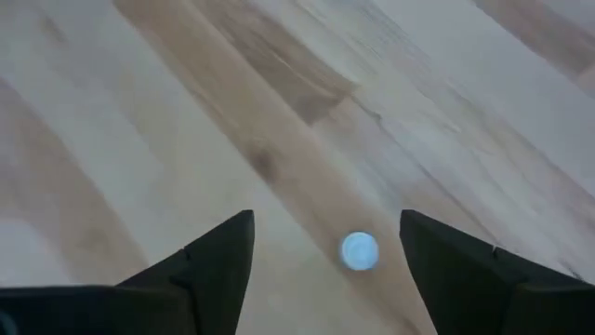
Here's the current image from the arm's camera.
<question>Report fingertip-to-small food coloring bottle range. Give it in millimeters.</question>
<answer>About 36 mm</answer>
